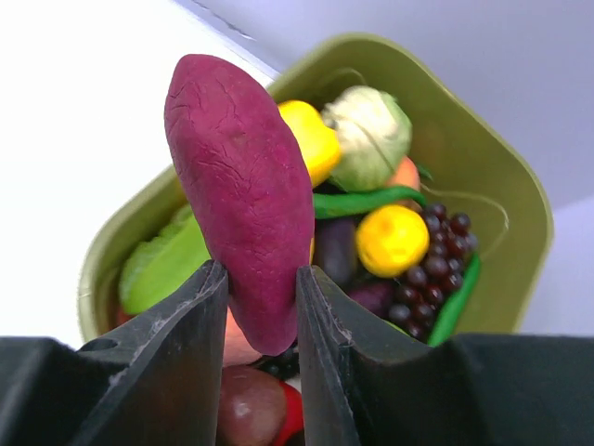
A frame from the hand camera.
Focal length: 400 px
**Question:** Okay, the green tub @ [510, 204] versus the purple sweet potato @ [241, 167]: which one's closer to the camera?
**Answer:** The purple sweet potato

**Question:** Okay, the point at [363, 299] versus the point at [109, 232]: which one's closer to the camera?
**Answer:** The point at [109, 232]

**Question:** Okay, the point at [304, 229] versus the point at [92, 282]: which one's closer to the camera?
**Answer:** The point at [304, 229]

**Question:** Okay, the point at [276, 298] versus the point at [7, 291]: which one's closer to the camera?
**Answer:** The point at [276, 298]

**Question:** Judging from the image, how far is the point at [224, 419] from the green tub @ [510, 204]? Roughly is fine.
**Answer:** 342 mm

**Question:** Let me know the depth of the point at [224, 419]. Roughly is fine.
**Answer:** 252 mm

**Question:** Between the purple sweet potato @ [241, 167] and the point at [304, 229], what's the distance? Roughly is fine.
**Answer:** 34 mm

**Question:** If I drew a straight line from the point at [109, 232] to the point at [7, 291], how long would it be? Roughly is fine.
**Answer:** 192 mm

